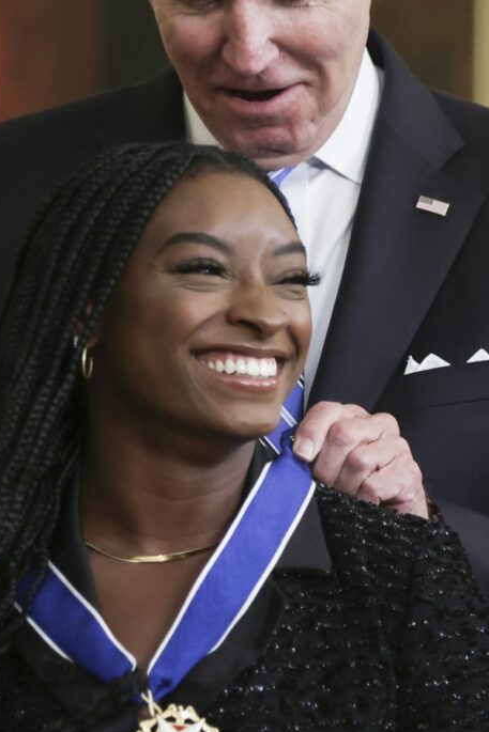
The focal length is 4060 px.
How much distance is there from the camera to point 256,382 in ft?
14.3

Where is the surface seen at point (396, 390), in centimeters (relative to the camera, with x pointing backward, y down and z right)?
(-550, 3, 21)

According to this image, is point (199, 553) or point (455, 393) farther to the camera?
point (455, 393)

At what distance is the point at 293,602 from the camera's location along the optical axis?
4441mm

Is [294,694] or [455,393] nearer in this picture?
[294,694]

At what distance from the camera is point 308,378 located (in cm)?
561

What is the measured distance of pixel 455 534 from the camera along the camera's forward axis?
4618mm

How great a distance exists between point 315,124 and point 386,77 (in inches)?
18.9

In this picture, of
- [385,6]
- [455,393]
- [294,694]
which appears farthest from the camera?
[385,6]

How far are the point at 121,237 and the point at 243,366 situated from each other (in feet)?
0.81

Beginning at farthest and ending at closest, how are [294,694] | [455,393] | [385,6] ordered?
[385,6] → [455,393] → [294,694]

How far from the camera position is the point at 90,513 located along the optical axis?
462 cm

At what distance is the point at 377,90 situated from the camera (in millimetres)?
6121

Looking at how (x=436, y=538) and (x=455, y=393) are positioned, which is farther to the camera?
(x=455, y=393)

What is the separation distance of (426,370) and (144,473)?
3.39 ft

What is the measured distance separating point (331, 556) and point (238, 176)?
441 mm

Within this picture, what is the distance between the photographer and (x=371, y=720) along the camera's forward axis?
4.31 m

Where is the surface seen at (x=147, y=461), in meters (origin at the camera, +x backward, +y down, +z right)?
(-4.53, 0.11, -0.11)

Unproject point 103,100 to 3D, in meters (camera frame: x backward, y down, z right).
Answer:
(-6.12, -0.40, -0.21)

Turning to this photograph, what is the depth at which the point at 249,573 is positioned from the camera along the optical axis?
441cm

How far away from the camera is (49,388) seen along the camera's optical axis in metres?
4.57

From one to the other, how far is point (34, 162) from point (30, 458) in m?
1.51

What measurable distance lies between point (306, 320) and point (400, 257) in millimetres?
1143
